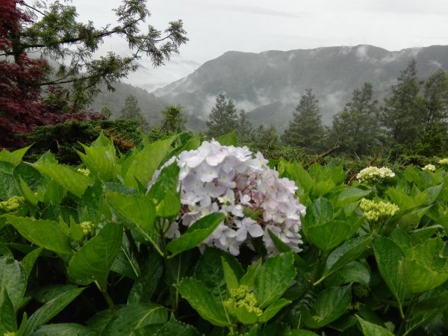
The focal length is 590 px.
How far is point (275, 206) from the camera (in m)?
0.914
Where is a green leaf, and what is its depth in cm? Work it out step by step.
Pixel: (390, 266)
Opposite edges: (381, 237), (402, 305)
Size in the image = sqrt((402 - 381)^2 + (305 - 237)^2) = 71 px
True size: about 10.7 cm
Distance from the camera = focal length * true size / size in the image = 590 * 10.7 / 71 = 88.9 cm
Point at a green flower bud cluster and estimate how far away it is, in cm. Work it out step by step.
Pixel: (377, 210)
Opposite edges: (359, 207), (396, 211)
Size in the image = sqrt((396 - 359)^2 + (211 - 207)^2) = 37 px
True size: about 6.8 cm
Distance from the camera = focal length * true size / size in the image = 590 * 6.8 / 37 = 108.4 cm
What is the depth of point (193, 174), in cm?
89.2
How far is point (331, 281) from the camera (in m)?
0.932
